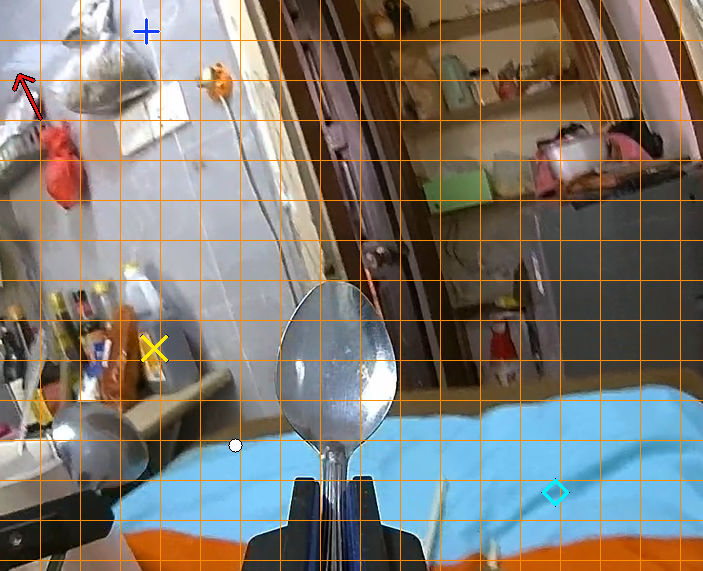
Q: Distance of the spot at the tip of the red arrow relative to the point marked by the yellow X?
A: 32.6 in
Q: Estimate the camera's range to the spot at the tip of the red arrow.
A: 36.6 in
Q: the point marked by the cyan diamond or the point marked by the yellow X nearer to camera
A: The point marked by the cyan diamond
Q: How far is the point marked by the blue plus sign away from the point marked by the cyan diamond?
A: 38.4 in
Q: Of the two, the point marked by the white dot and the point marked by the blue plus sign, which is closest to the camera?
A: The point marked by the white dot
